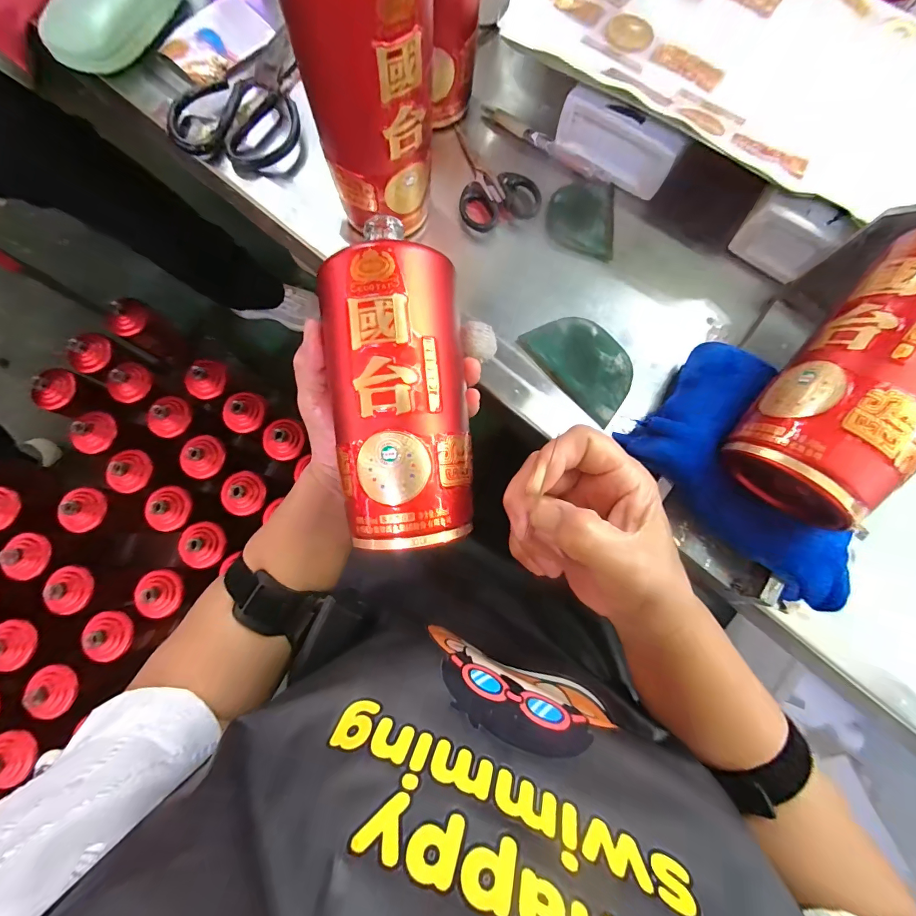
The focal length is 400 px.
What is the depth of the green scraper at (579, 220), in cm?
35.6
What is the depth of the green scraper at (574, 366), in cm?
31.7
